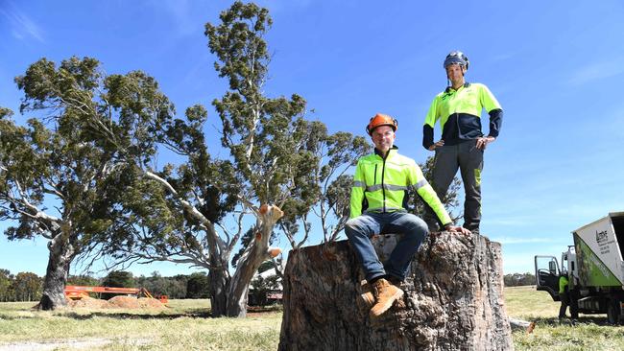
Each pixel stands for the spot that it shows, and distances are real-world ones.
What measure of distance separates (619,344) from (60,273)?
26.6 m

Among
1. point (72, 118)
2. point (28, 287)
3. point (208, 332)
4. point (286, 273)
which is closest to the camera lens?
point (286, 273)

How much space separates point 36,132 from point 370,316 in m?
23.6

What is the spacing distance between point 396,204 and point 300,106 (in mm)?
21421

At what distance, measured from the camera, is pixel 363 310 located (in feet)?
11.8

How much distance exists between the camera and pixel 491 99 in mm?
4707

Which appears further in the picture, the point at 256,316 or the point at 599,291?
the point at 256,316

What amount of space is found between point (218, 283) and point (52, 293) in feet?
31.9

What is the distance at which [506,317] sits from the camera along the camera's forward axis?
3969mm

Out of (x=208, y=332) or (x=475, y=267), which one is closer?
(x=475, y=267)

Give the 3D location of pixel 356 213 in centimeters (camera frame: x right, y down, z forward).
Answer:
(36, 30, 388)

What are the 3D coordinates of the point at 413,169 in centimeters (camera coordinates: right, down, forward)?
(83, -5, 396)

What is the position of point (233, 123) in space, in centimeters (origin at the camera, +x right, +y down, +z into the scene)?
(-368, -246, 2278)

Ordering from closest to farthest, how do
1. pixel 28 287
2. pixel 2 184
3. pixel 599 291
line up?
pixel 599 291
pixel 2 184
pixel 28 287

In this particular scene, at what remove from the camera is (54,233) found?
27.1 metres

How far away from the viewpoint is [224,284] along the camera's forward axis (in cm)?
2353

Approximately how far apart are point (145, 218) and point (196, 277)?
29456 millimetres

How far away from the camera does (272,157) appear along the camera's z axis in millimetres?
22359

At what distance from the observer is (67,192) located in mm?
25812

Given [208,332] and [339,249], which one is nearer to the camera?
[339,249]

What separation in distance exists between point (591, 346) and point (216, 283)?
63.2 feet

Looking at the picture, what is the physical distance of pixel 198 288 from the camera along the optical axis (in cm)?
4794

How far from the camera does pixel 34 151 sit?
23.4 metres
